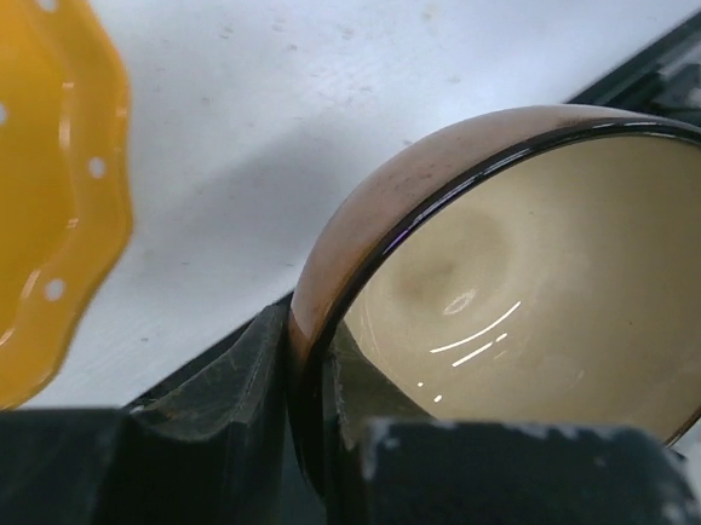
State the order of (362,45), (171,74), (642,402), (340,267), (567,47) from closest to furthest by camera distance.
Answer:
(340,267), (642,402), (171,74), (362,45), (567,47)

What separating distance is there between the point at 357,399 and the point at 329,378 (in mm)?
12

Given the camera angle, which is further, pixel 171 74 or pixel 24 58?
pixel 171 74

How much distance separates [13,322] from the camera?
15.9 centimetres

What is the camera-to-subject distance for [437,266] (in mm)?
170

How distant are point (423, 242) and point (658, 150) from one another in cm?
6.5

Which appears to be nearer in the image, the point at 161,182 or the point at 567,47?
the point at 161,182

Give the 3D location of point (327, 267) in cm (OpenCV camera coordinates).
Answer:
(-0.5, 0.1, 10.8)

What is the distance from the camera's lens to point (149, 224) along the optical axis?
22.5 cm

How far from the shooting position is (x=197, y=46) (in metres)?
0.218

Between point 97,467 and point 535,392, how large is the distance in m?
0.173

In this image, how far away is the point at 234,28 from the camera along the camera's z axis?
225mm

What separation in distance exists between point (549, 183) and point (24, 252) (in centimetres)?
16.1

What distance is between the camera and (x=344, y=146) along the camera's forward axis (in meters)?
0.277

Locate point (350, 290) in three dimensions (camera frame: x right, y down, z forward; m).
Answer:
(0.000, 0.005, 0.099)

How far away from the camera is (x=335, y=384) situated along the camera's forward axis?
0.294ft

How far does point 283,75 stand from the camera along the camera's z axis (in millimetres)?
246

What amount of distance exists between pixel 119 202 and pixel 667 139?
151 mm

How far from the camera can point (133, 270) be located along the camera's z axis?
0.226m

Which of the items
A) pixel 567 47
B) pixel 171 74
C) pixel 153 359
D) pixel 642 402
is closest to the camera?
pixel 642 402

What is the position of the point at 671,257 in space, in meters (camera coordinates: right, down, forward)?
(0.092, -0.002, 0.155)
